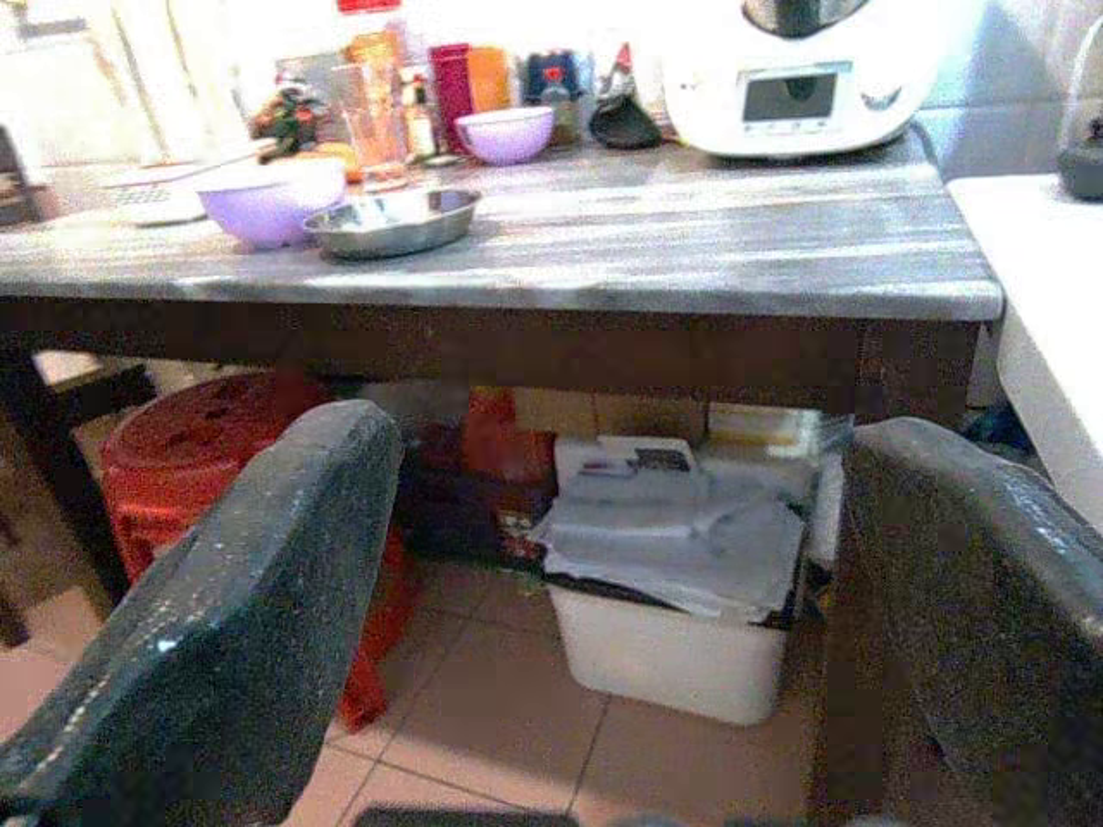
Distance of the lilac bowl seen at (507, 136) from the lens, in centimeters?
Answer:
92.1 centimeters.
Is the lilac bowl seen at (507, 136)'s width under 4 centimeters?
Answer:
Nope.
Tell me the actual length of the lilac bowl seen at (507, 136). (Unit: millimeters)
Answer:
121 millimeters.
